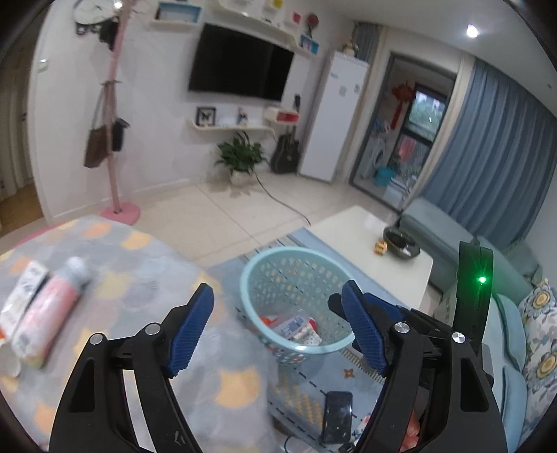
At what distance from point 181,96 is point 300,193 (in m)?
1.562

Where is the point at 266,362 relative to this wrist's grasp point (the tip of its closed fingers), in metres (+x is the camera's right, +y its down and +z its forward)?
(-0.016, 0.141, 0.118)

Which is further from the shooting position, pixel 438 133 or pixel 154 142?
pixel 438 133

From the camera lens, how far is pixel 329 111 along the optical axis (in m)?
2.193

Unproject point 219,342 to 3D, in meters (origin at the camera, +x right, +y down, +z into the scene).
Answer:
(-0.066, 0.125, 0.212)

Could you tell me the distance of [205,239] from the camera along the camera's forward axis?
139.8 centimetres

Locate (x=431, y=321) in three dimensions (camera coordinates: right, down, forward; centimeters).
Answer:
(14.7, 8.7, 15.3)

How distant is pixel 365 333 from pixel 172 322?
83 millimetres

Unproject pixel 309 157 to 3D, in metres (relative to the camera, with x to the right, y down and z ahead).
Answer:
(0.389, -0.918, 2.570)

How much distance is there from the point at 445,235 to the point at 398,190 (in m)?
2.420

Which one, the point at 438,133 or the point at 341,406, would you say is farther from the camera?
the point at 438,133

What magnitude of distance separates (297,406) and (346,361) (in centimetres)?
20.6

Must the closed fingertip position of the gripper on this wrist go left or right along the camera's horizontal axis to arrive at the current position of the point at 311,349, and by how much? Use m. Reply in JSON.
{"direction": "right", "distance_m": 0.053}

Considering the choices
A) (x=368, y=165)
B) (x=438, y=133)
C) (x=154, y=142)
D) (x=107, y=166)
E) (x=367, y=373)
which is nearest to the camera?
(x=367, y=373)

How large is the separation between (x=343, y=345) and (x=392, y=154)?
428.9 centimetres

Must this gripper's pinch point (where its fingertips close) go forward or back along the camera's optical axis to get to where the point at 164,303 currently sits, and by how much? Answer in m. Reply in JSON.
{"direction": "forward", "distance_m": 0.096}

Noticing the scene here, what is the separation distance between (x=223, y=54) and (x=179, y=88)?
456 millimetres

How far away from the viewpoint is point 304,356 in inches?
14.61

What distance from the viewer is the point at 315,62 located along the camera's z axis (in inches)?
78.35

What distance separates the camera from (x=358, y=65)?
5.912 ft

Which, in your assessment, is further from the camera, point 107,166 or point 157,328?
point 107,166

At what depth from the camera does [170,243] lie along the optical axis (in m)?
1.277

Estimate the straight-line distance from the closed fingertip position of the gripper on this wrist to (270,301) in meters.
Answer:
0.477

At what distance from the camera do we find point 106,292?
20.4 centimetres

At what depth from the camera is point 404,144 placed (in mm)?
3396

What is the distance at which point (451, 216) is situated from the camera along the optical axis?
6.567 feet

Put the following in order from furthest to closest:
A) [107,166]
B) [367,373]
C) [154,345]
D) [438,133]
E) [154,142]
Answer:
[438,133], [154,142], [107,166], [367,373], [154,345]
